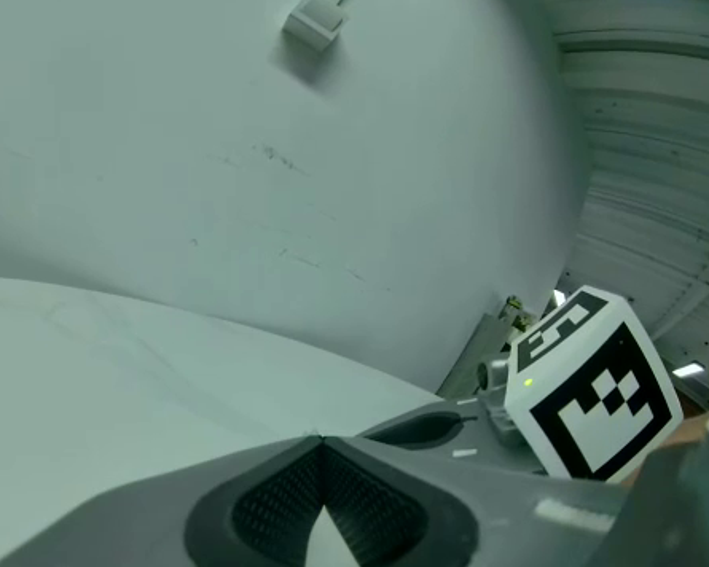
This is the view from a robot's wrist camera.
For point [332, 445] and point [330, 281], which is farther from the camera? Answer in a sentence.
Seen from the camera, of point [332, 445] and point [330, 281] the further one is point [330, 281].
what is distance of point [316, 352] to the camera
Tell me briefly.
The picture puts point [316, 352] at a depth of 49.0cm.
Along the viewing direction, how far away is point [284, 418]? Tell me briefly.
Point [284, 418] sits 25.6cm from the camera.
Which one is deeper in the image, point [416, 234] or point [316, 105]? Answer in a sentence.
Of point [316, 105] and point [416, 234], the one sitting further away is point [416, 234].
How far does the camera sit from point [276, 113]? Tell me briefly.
From the lens, point [276, 113] is about 36.1cm away.
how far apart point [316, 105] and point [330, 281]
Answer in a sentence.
In the real scene, point [316, 105] and point [330, 281] are separated by 34.6cm, point to point.
